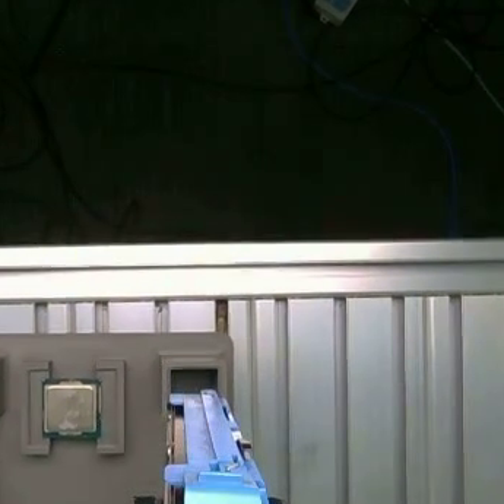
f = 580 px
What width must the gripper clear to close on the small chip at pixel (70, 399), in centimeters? 3.4 cm
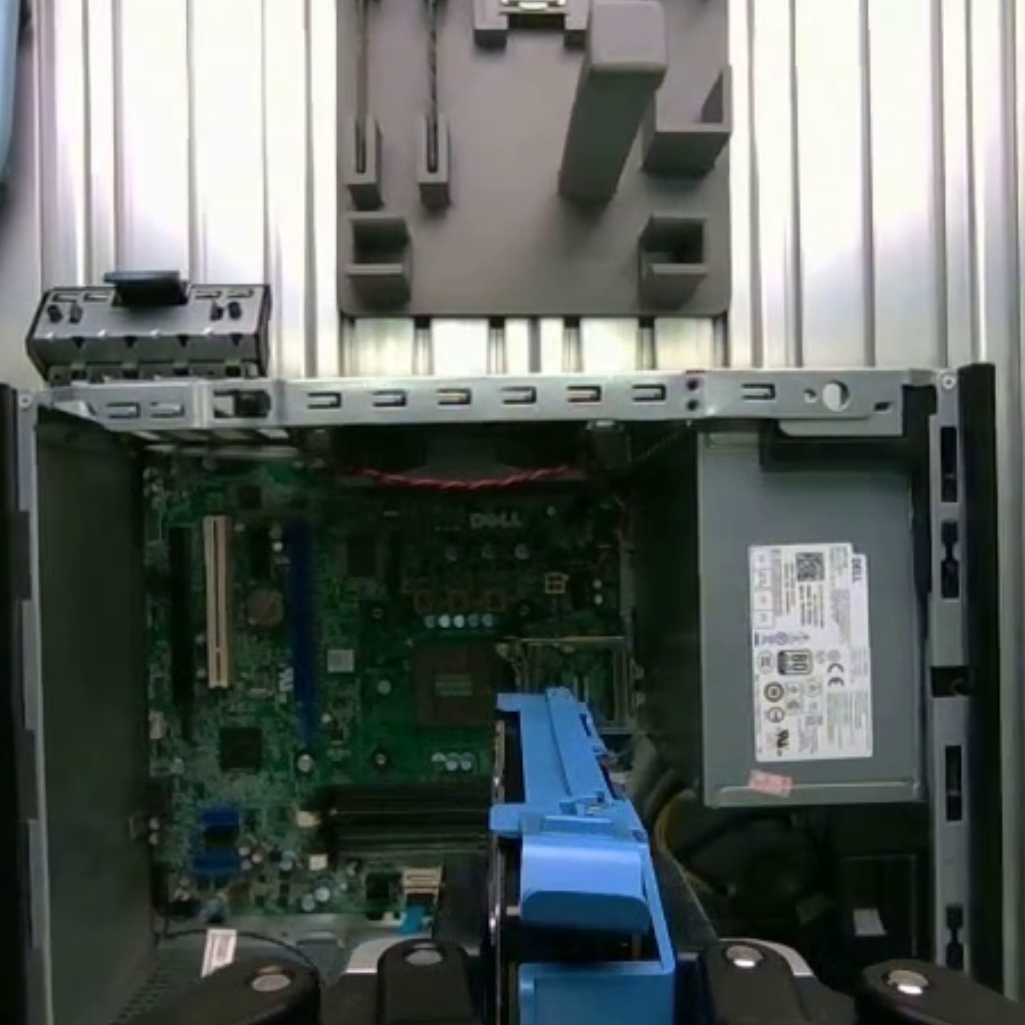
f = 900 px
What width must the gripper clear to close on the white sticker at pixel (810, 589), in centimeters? 4.2 cm
